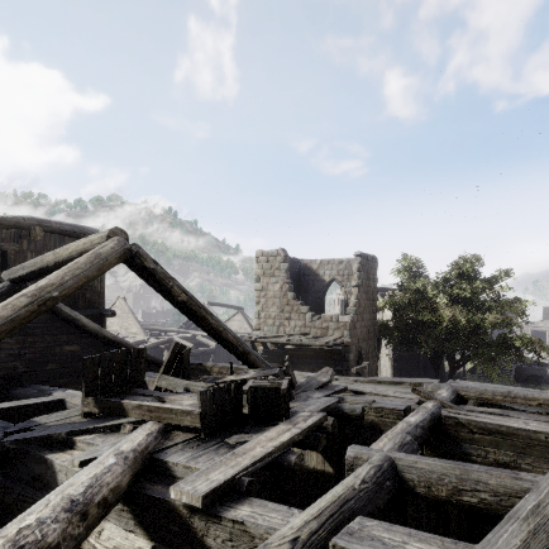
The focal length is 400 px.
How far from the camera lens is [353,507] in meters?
3.48

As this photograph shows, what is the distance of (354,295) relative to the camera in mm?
22792

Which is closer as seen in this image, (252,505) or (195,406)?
(252,505)

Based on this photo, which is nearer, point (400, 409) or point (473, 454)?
point (473, 454)

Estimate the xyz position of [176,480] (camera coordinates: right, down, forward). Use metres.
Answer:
(-0.98, 2.11, 4.18)

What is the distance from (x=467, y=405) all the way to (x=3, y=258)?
13341 mm

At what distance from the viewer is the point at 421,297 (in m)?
27.6

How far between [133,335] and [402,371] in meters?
22.9

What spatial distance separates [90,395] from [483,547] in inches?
221

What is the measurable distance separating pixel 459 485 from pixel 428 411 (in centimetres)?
248

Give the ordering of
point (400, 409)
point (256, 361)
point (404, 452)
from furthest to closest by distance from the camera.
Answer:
point (256, 361) > point (400, 409) > point (404, 452)

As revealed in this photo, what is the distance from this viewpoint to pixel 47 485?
4890mm

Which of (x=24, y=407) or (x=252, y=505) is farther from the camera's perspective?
(x=24, y=407)

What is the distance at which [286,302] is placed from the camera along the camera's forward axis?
23.6 m

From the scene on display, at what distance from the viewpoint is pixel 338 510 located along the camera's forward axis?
11.1ft

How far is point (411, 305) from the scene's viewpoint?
27.2 meters

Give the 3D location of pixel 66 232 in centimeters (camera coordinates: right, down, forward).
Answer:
(-693, -137, 1424)

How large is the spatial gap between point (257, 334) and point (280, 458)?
18638 mm

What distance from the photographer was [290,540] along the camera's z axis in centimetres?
288

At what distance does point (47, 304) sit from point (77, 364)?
5.93 metres

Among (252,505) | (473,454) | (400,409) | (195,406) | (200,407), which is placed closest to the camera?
(252,505)

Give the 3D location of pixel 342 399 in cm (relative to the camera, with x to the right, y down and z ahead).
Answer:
(124, 228, 720)

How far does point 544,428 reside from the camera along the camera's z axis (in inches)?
214
